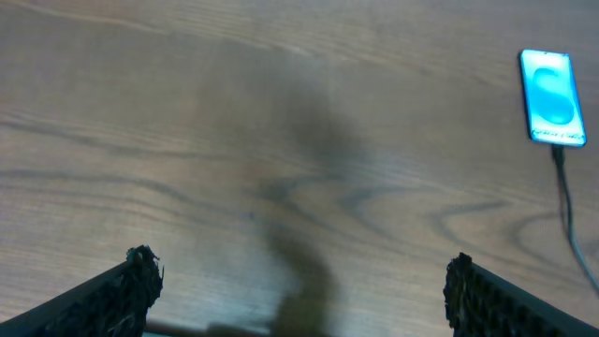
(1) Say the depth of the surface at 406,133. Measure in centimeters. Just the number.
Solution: 41.6
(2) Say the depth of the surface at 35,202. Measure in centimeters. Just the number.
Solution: 36.2
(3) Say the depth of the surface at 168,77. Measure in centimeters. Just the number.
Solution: 43.1
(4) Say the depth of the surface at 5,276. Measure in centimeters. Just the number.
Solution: 33.3
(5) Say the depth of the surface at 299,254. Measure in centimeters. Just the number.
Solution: 35.6
